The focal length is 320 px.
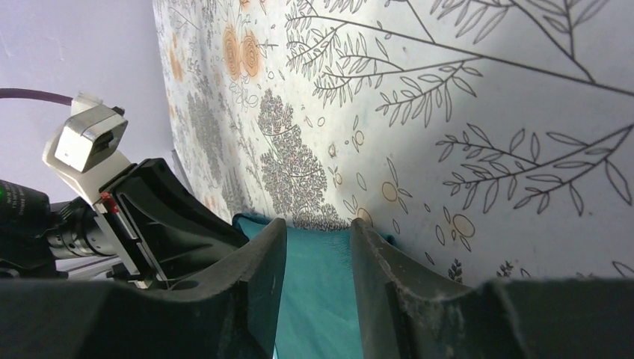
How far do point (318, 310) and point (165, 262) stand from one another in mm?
155

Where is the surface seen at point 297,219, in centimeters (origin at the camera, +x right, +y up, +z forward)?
(-1.5, -2.4, 21.4)

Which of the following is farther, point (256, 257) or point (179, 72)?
point (179, 72)

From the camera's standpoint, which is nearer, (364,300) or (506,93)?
(506,93)

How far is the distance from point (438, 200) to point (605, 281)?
76 mm

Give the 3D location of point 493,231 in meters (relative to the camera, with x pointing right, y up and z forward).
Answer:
(0.051, -0.014, 0.094)

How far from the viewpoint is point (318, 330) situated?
219 millimetres

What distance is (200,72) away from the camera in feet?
1.130

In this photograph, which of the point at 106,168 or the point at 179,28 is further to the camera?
the point at 179,28

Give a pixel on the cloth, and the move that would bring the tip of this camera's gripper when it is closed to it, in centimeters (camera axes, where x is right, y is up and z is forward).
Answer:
(317, 292), offset (-0.1, -4.9, 5.1)

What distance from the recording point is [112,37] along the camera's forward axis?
1.810 feet

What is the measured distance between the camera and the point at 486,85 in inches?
3.37

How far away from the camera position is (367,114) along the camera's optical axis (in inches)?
5.08

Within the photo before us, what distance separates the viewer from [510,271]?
92 mm

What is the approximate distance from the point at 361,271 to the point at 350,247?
0.041 meters

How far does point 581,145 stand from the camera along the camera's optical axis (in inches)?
2.78

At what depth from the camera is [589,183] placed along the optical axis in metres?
0.071
